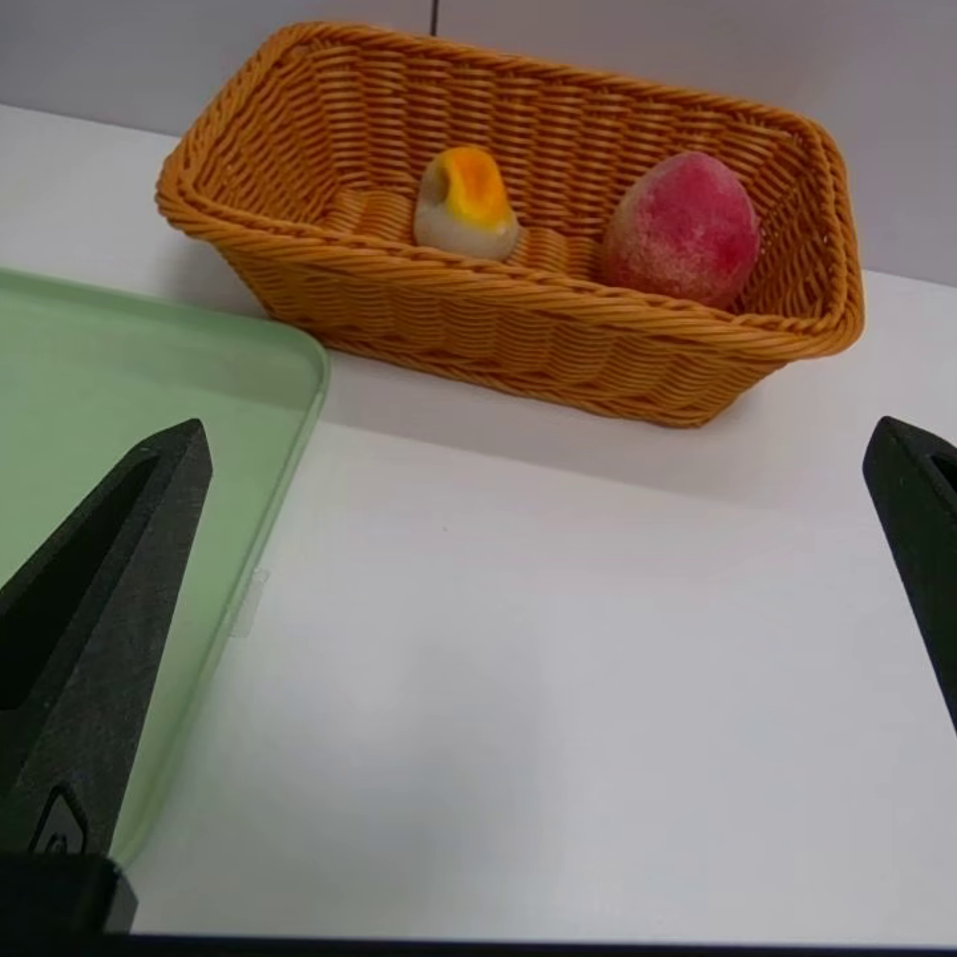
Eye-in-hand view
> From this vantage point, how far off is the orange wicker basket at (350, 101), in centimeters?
approximately 47.3 centimeters
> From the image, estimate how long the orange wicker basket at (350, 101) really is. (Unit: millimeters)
approximately 292 millimeters
